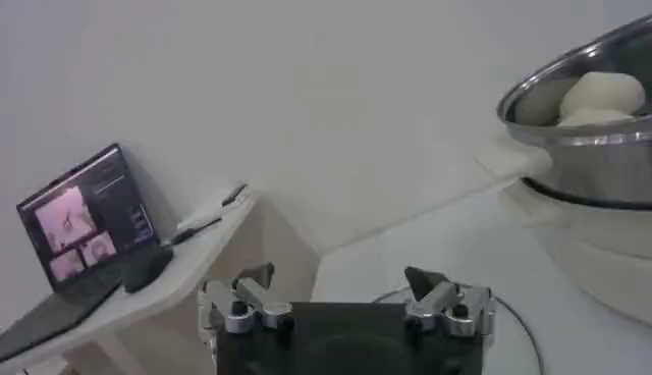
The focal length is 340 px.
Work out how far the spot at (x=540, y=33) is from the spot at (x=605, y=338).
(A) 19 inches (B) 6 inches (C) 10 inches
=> (A)
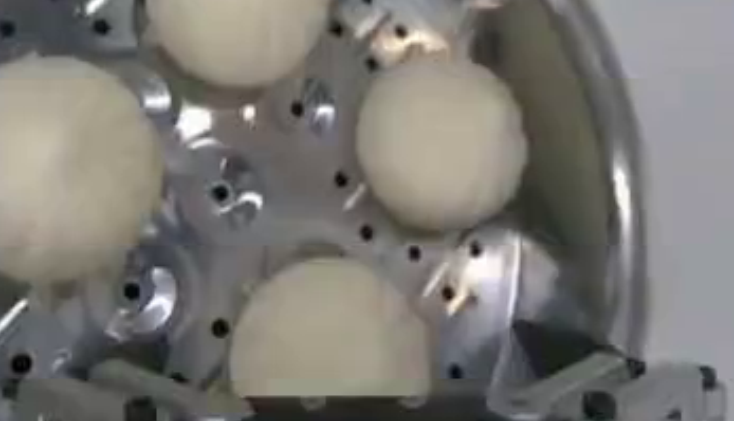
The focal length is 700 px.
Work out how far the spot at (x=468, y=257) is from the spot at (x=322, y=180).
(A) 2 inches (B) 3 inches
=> (B)
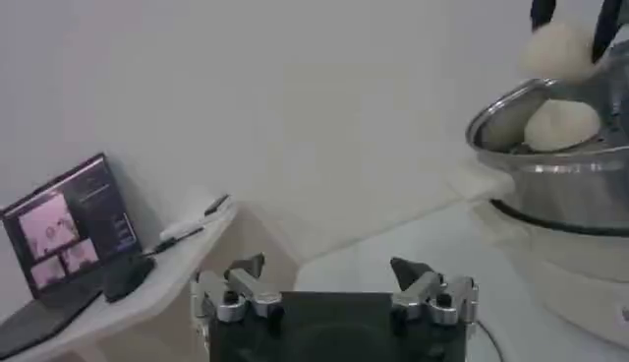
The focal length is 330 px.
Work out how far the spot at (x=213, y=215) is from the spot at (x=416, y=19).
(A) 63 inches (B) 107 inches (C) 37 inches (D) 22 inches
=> (D)
